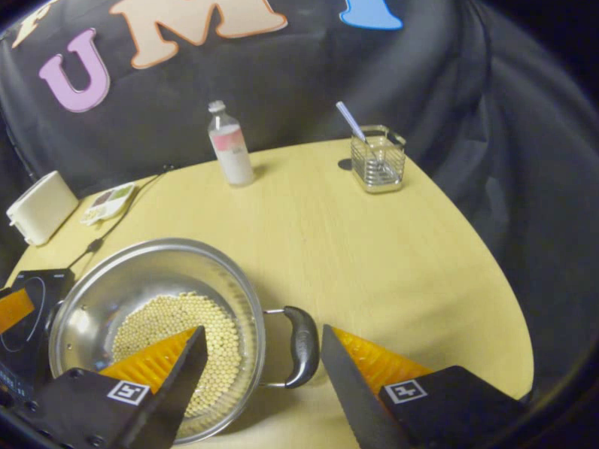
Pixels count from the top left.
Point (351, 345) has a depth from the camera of 12 centimeters.
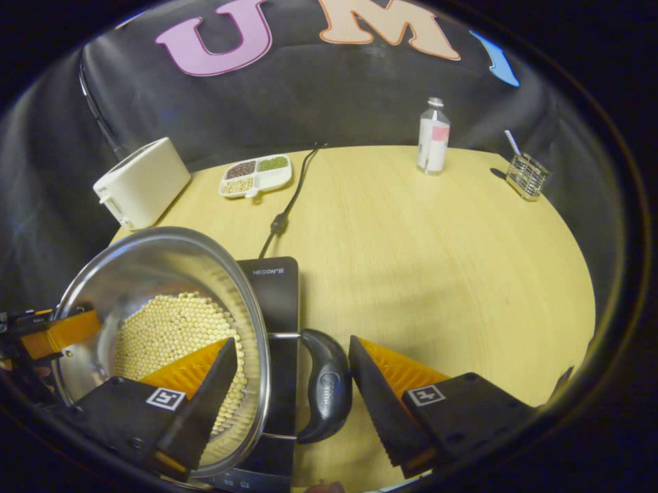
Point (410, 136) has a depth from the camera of 52 centimeters.
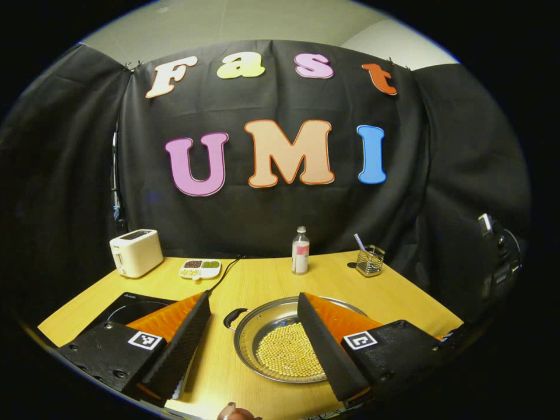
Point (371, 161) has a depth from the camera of 70 centimeters.
